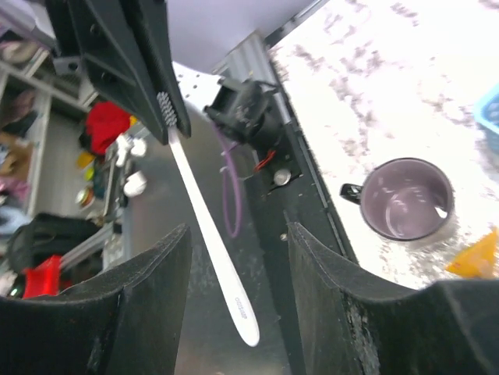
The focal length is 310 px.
To line up with the blue basket located at column 486, row 111, the gripper must shift right.
The distance separating the thin white stick located at column 242, row 312 from the fingertips is 92 mm.
The approach depth from the fingertips to the blue basket located at column 486, row 111 is about 171 mm.
